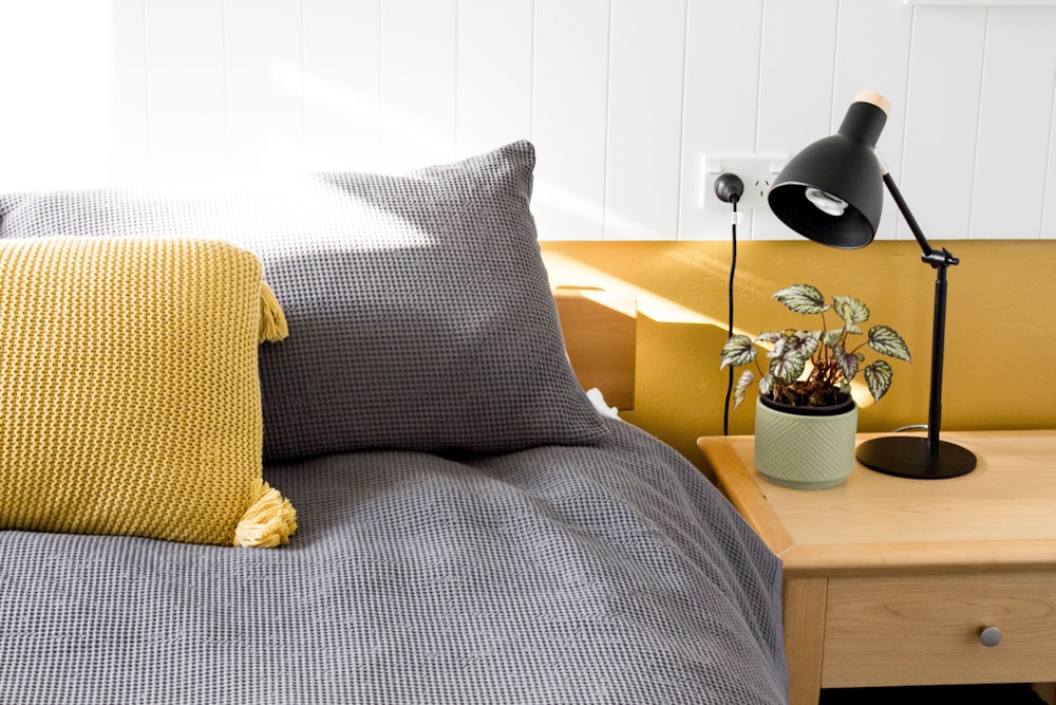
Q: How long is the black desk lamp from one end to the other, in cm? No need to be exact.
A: I make the black desk lamp about 42 centimetres.
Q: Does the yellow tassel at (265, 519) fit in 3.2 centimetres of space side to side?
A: No.
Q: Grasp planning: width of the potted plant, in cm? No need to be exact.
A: Maybe 24 centimetres.
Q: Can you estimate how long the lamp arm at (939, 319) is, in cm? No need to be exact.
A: Looks like 36 centimetres.
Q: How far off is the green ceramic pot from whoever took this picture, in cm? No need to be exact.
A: That's 191 centimetres.
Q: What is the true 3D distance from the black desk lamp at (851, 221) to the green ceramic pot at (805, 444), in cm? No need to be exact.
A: About 28 centimetres, straight-line.
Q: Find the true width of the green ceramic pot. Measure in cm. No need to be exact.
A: Roughly 12 centimetres.
